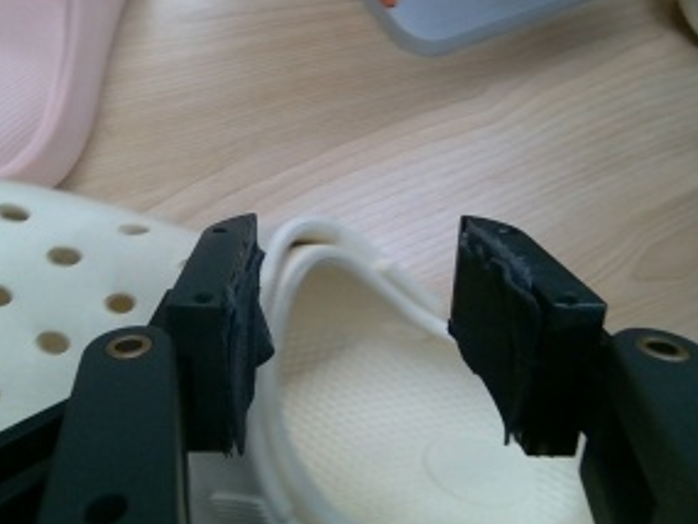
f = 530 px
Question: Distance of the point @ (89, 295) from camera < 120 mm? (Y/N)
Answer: N

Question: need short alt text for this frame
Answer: Black gripper jaws over cream-coloured footwear on a light wood-grain surface, with part of a pink item at the upper left.

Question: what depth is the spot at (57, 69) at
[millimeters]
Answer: 211 mm

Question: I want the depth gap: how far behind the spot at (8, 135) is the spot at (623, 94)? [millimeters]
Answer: 146 mm

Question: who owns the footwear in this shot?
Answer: Can't tell from the photo, nothing visible shows who owns it.

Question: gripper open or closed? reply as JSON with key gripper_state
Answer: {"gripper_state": "open"}

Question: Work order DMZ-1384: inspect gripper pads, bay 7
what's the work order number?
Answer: The work order number is DMZ-1384.

